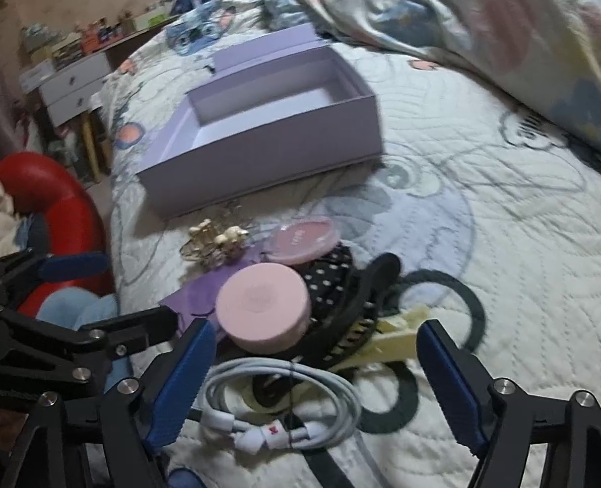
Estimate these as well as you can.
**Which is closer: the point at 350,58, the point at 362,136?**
The point at 362,136 is nearer.

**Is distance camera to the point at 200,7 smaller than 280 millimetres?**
no

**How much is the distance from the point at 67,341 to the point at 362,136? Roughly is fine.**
245 millimetres

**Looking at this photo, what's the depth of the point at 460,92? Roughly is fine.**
The depth is 318 millimetres.

